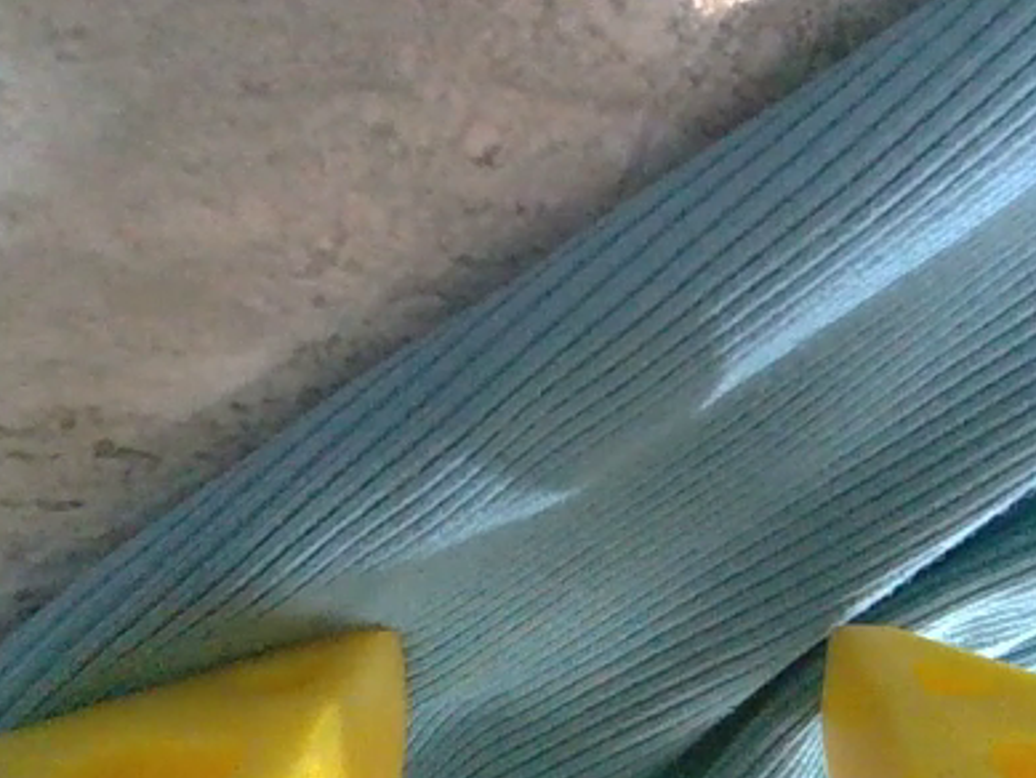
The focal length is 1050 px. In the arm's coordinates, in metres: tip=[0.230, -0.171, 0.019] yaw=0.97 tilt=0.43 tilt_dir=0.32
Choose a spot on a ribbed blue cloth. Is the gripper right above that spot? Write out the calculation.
Ribbed blue cloth: at (1024, 350)
Spot straight below the gripper: (610, 685)
Gap right in the image ≈ 0.035 m
Gap up in the image ≈ 0.029 m
Image right, in the arm's axes = (cos(yaw), sin(yaw)) = (cos(0.97), sin(0.97)) = (0.565, 0.825)
Image up, in the arm's axes = (-sin(yaw), cos(yaw)) = (-0.825, 0.565)
Move = gap right · image right + gap up · image up = 0.035 · (0.565, 0.825) + 0.029 · (-0.825, 0.565) = (-0.004, 0.045) m
Goal = tip + move = (0.230, -0.171) + (-0.004, 0.045) = (0.226, -0.126) m
Distance to move = √((-0.004)² + 0.045²) = 0.045 m
Lined up (within 0.02 m)? 0.045 ≥ 0.02, so no
